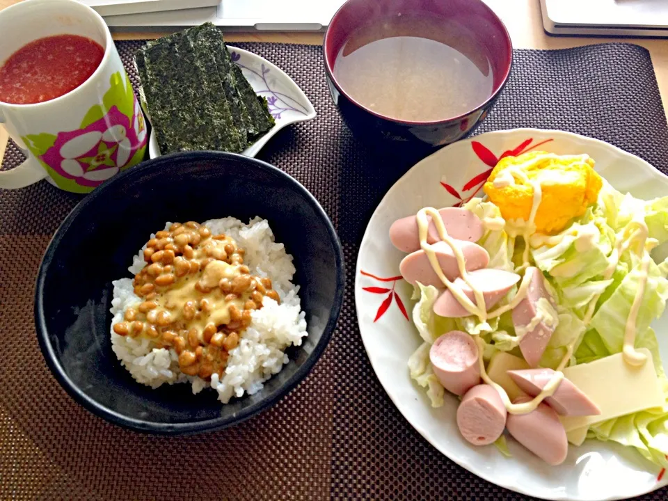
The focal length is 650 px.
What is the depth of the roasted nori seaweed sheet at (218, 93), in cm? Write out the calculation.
Opposite edges: (207, 22), (237, 152)
Real size ≈ 8.9 cm
Size in pixels = sqrt((237 - 207)^2 + (152 - 22)^2) = 133 px
Distance = focal length * real size / size in pixels = 650 * 8.9 / 133 = 43.5 cm
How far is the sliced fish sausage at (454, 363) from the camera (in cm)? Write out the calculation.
Opposite edges: (457, 330), (457, 395)
Real size ≈ 3.6 cm
Size in pixels = 395 - 330 = 65 px
Distance = focal length * real size / size in pixels = 650 * 3.6 / 65 = 36.0 cm
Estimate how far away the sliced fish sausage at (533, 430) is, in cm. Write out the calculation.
Opposite edges: (508, 414), (565, 458)
Real size ≈ 3.8 cm
Size in pixels = sqrt((565 - 508)^2 + (458 - 414)^2) = 72 px
Distance = focal length * real size / size in pixels = 650 * 3.8 / 72 = 34.3 cm
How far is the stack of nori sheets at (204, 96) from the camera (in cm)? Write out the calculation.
Opposite edges: (189, 28), (239, 153)
Real size ≈ 8.9 cm
Size in pixels = sqrt((239 - 189)^2 + (153 - 28)^2) = 135 px
Distance = focal length * real size / size in pixels = 650 * 8.9 / 135 = 42.9 cm
